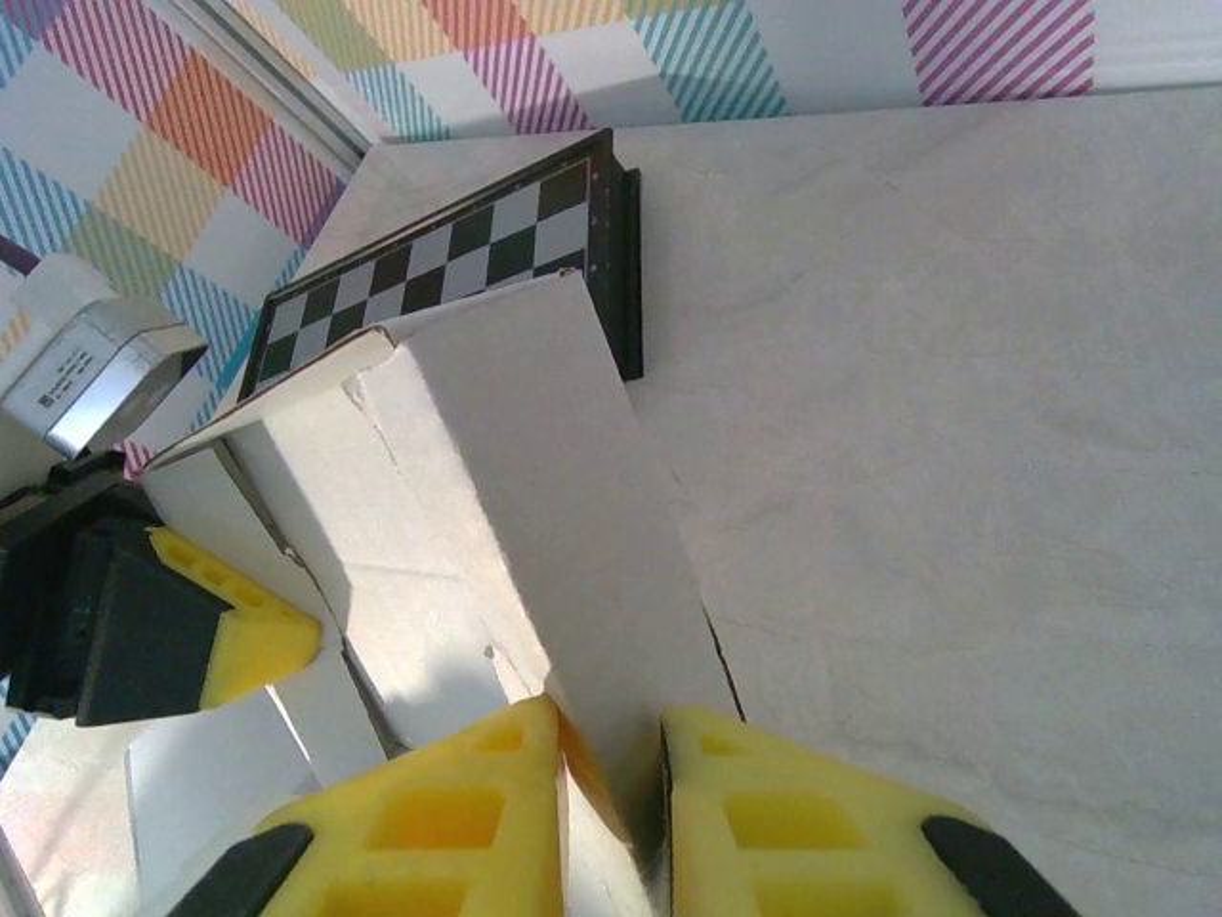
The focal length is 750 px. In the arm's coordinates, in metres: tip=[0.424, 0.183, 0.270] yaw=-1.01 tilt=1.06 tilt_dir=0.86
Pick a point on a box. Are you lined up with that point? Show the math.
Box: pixel (443, 486)
Spot straight below the gripper: (614, 744)
Offset right in the picture ≈ -0.005 m
Offset up in the picture ≈ 0.023 m
Picture right, in the arm's axes = (cos(yaw), sin(yaw)) = (cos(-1.01), sin(-1.01)) = (0.532, -0.847)
Picture up, in the arm's axes = (-sin(yaw), cos(yaw)) = (0.847, 0.532)
Move = offset right × picture right + offset up × picture up = -0.005 × (0.532, -0.847) + 0.023 × (0.847, 0.532) = (0.017, 0.016) m
New position = tip + move = (0.424, 0.183) + (0.017, 0.016) = (0.441, 0.199) m
Length of the move = √(0.017² + 0.016²) = 0.023 m
Lined up (within 0.02 m)? 0.023 ≥ 0.02, so no
